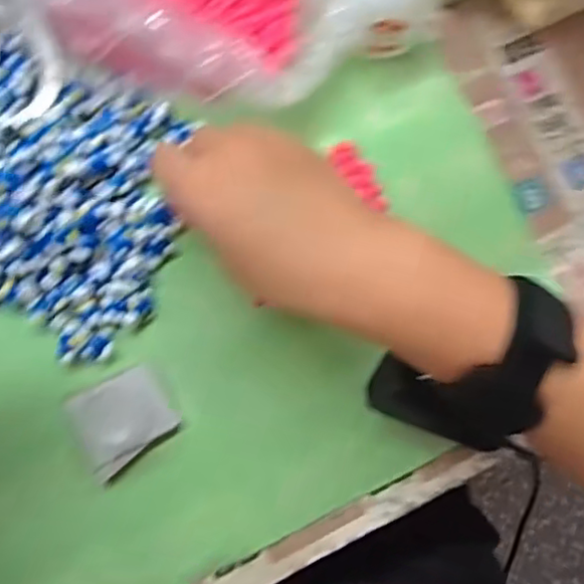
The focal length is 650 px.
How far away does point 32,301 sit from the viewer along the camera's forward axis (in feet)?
1.138

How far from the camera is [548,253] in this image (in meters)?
0.387

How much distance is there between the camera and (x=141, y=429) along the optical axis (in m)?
0.344

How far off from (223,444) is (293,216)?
15.5 centimetres

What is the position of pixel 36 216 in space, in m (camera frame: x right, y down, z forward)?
(-0.131, -0.039, 0.331)

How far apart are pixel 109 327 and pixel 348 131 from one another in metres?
0.177

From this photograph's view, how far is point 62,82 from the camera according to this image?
0.361 m

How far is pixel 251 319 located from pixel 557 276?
0.599ft

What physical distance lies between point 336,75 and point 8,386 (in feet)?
0.839

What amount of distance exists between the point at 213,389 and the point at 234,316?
0.141 feet

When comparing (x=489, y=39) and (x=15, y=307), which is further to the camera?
(x=489, y=39)

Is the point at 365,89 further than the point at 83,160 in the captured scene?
Yes

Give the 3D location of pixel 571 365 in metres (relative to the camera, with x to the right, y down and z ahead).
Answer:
(0.113, 0.030, 0.263)

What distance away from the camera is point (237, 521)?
1.158 feet

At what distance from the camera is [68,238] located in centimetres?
33.6

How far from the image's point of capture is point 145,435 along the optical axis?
345 millimetres

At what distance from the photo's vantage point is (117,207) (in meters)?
0.351

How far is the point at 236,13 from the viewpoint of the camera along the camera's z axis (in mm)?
362

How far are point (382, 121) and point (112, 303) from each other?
0.623 ft

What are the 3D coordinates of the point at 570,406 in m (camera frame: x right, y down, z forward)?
(0.116, 0.048, 0.270)

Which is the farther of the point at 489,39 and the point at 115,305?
the point at 489,39
